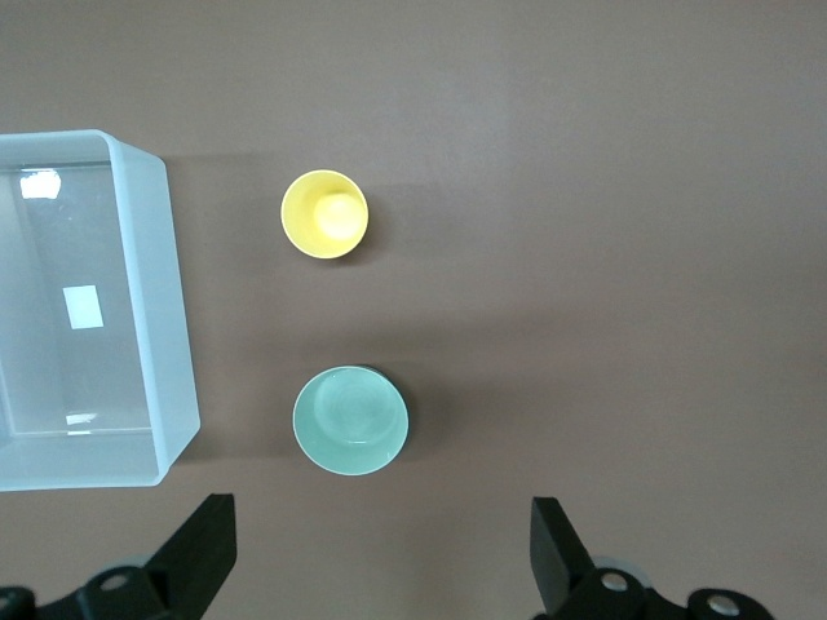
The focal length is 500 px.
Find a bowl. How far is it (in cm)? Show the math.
Position in the image: (349, 412)
Edges: (293, 420), (407, 420)
Span in the image = 407 - 293 = 114 px
Actual span ≈ 12.4 cm
Distance from the camera = focal length · actual span / span in the image = 500 · 12.4 / 114 = 54.4 cm
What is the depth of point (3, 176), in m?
0.520
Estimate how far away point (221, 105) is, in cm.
50.2
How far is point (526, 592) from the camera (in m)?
0.615
